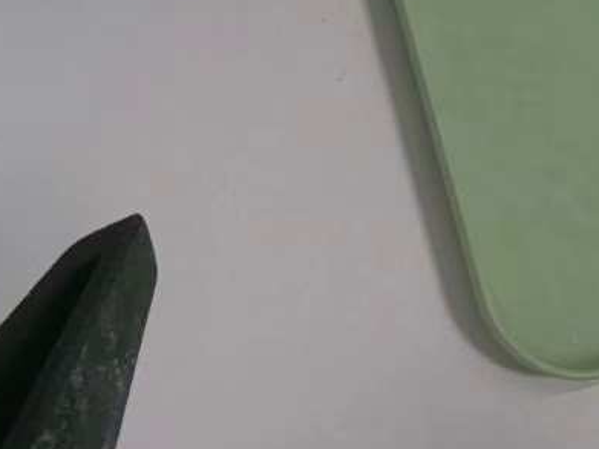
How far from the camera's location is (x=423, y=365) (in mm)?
312

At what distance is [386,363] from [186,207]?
0.258 ft

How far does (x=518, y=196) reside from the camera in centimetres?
32.9

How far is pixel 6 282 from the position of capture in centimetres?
29.9

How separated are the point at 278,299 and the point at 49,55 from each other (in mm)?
101

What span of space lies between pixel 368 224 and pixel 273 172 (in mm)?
34

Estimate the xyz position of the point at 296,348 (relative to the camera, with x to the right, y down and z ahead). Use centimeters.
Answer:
(0.0, 3.9, 30.7)

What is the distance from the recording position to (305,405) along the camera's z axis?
0.996 ft

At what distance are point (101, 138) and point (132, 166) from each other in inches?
0.48

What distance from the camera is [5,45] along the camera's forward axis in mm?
316

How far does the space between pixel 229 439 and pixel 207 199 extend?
73mm

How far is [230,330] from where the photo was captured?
306 mm

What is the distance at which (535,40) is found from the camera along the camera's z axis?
13.53 inches

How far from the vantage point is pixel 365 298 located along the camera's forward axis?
1.032 ft

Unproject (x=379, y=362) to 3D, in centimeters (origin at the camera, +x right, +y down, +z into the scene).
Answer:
(2.6, 4.4, 31.0)

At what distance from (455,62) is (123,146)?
113 millimetres

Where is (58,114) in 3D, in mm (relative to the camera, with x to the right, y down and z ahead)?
(-71, -33, 313)

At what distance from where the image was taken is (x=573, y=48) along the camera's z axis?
34.6cm
